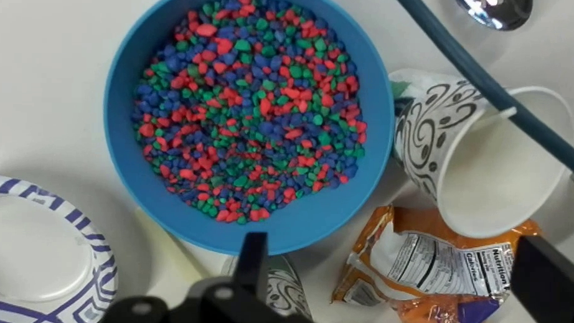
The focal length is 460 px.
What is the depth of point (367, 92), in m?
0.295
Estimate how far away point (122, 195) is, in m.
0.359
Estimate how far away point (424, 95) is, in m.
0.272
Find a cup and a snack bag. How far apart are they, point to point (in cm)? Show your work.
Cup: at (470, 158), depth: about 28.0 cm
Snack bag: at (429, 270), depth: about 33.4 cm
Gap across the image: about 7.7 cm
Depth gap = 33.4 - 28.0 = 5.4 cm
Distance = sqrt(gap across the image^2 + depth gap^2) = sqrt(7.7^2 + 5.4^2) = 9.4 cm
